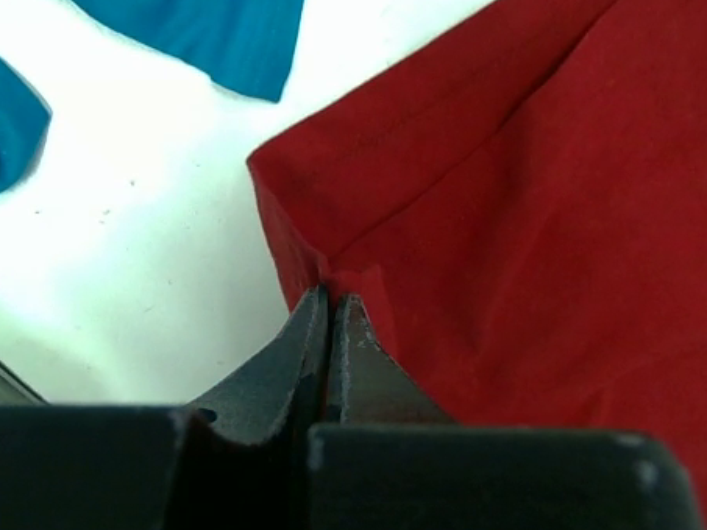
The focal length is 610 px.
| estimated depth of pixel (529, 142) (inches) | 9.9 |
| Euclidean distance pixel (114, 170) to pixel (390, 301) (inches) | 4.9 |
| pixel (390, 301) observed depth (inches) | 10.5 |
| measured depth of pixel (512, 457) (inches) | 1.3 |
